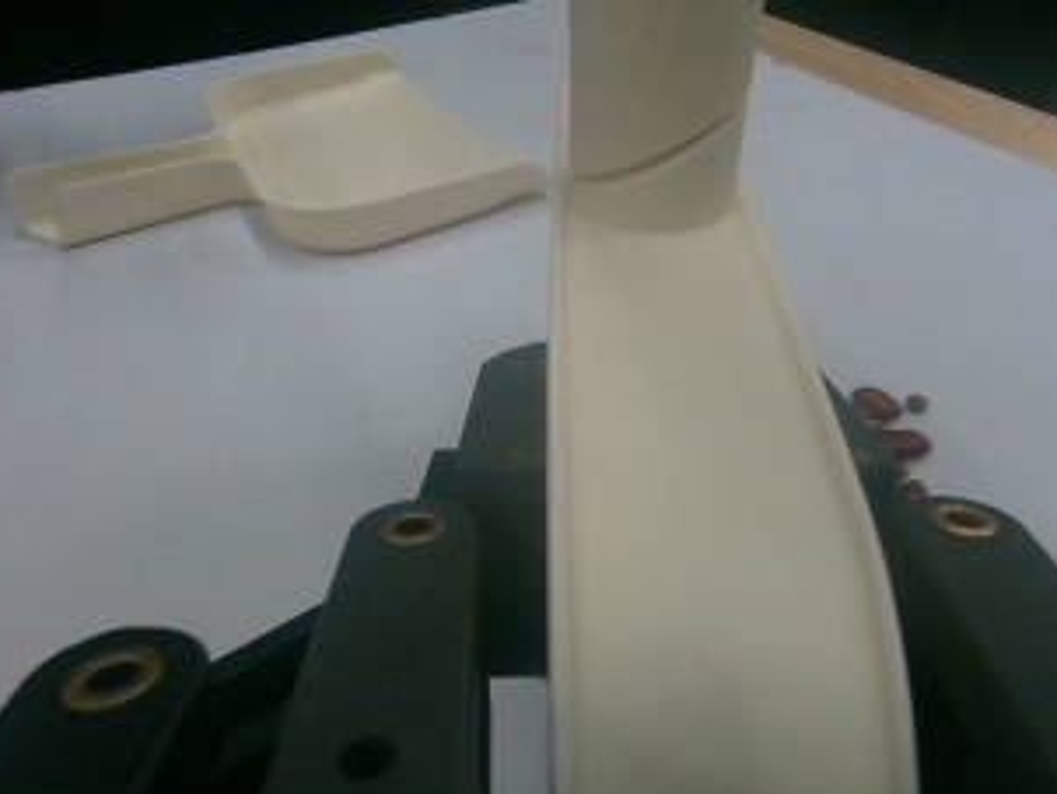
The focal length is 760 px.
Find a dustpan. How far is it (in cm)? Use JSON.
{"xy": [334, 148], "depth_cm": 34.5}
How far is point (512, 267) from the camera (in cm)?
26.4
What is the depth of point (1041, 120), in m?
0.391
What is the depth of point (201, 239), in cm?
28.9
